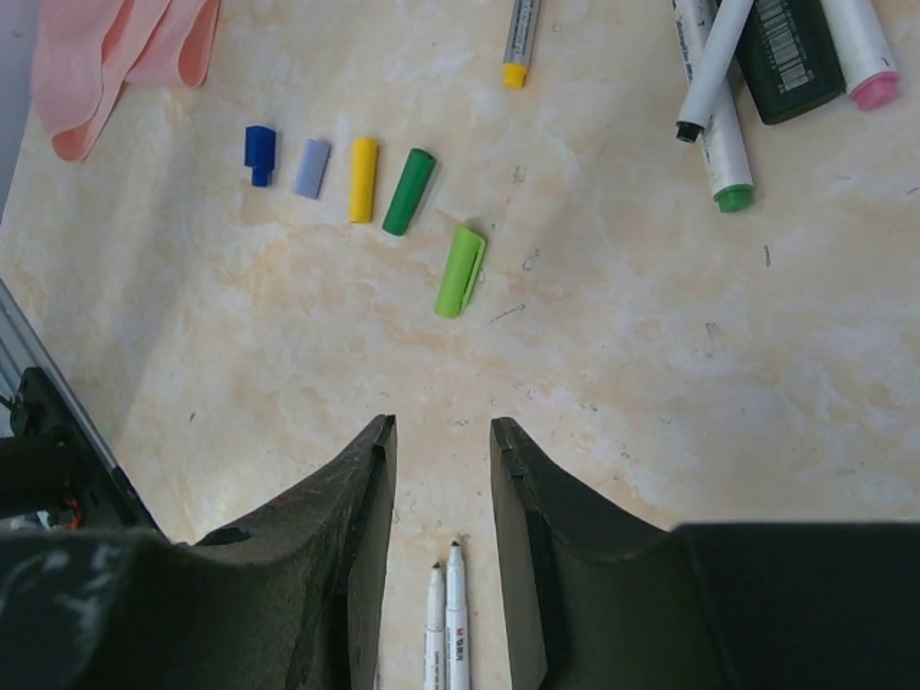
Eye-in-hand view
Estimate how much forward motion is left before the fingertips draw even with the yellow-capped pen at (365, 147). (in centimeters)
18cm
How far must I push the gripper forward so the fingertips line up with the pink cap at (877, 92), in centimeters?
9cm
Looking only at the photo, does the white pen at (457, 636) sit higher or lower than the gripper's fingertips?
lower
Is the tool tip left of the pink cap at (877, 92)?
yes
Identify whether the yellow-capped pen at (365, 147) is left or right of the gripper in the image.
left
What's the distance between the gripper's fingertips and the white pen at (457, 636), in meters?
0.16m
